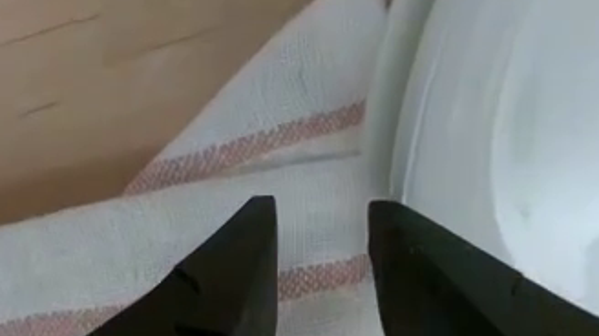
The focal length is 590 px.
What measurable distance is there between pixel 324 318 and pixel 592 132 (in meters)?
0.066

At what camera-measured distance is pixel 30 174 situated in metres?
0.135

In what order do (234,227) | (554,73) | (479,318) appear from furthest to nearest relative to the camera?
(554,73)
(234,227)
(479,318)

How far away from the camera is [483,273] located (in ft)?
0.249

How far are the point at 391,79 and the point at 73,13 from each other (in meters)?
0.064

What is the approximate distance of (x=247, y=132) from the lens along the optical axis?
0.119m

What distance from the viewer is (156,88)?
0.126 m

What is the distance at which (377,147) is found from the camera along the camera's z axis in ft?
0.397

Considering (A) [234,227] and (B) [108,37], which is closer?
(A) [234,227]

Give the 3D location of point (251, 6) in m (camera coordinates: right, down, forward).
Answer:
(-0.010, -0.033, 0.117)

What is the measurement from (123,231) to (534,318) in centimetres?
8.5

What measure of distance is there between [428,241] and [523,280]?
0.048 ft

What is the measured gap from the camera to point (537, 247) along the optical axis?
0.423 feet

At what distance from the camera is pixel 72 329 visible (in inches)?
5.04

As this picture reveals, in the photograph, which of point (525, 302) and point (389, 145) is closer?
point (525, 302)

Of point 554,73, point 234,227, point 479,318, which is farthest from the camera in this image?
point 554,73

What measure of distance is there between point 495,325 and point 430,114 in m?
0.060

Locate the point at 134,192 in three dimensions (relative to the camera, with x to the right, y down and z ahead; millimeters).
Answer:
(-35, 5, 124)

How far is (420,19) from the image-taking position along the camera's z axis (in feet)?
0.358

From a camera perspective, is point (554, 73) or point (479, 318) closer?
point (479, 318)

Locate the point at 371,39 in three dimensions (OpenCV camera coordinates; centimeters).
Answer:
(1.3, -2.4, 11.1)

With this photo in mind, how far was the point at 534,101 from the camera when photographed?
0.116 meters
